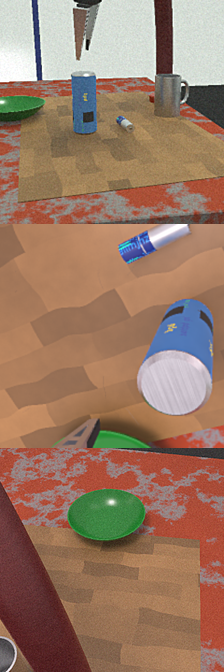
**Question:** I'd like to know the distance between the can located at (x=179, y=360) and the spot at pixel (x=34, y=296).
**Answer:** approx. 0.224 m

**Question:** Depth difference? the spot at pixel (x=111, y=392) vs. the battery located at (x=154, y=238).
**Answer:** approx. 0.110 m

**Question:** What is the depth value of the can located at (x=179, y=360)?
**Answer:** approx. 0.200 m

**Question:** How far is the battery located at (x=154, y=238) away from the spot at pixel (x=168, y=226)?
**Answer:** approx. 0.017 m

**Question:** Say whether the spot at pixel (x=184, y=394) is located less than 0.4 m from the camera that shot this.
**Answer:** yep

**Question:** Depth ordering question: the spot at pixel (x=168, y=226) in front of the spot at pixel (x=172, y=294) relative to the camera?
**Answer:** yep

